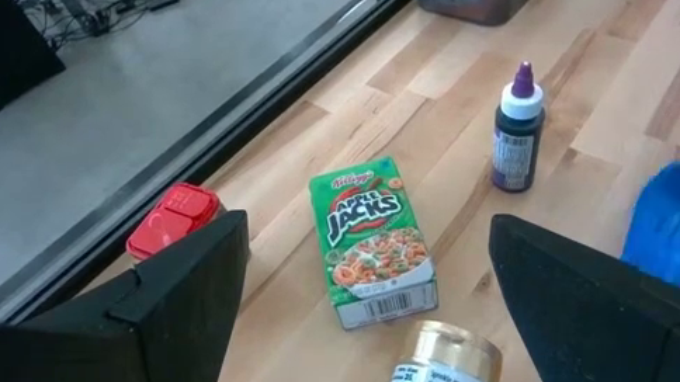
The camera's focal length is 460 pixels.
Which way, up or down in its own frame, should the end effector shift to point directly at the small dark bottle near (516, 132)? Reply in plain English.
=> In the end effector's frame, the vertical direction toward the small dark bottle near (516, 132) is down.
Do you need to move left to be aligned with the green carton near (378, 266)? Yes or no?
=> No
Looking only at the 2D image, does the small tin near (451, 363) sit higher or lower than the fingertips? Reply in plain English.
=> The small tin near (451, 363) is lower in the 2D image.
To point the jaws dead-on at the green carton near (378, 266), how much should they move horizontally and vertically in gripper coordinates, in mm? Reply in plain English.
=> To center the green carton near (378, 266) on the tool axis, the gripper moves 24 mm right and 125 mm down.
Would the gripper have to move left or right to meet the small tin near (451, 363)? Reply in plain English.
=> To grasp the small tin near (451, 363), the jaws have to slide right.
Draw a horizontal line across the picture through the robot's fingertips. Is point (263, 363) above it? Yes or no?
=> No.
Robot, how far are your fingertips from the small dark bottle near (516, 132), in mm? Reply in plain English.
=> The small dark bottle near (516, 132) sits 256 mm from the gripper's fingertips.
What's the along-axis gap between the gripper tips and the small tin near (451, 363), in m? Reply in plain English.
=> The approach-axis offset between the TCP and the small tin near (451, 363) is 0.096 m.
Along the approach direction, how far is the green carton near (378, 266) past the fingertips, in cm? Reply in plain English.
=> Along the gripper's pointing direction, the green carton near (378, 266) lies ahead of the fingertips by 17.1 cm.
